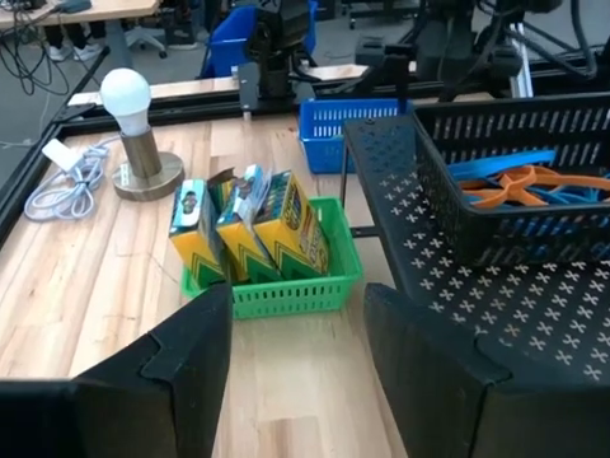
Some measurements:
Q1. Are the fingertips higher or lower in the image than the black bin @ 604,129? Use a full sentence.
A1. In the image, the fingertips appear lower than the black bin @ 604,129.

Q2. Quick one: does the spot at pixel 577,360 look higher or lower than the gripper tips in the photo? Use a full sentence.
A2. The spot at pixel 577,360 is lower in the photo.

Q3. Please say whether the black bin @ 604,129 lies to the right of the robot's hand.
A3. yes

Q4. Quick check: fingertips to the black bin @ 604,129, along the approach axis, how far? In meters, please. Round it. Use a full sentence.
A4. The approach depth from the fingertips to the black bin @ 604,129 is about 0.22 meters.

